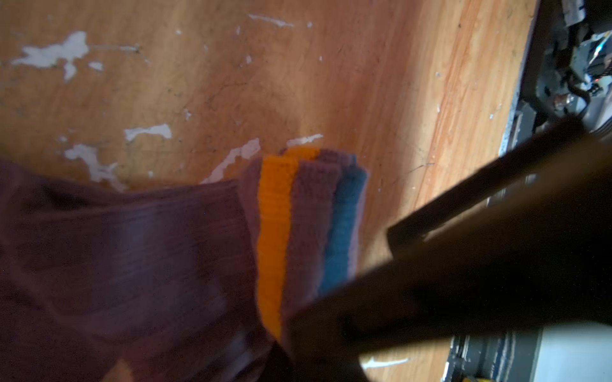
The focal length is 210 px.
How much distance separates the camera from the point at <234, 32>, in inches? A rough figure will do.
4 inches

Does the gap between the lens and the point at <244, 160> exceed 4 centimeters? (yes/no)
yes

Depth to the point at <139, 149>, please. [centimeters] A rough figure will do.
8 centimeters

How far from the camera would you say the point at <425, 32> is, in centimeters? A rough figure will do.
13 centimeters

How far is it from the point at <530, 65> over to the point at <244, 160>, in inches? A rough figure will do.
9 inches

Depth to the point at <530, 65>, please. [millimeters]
170 millimeters

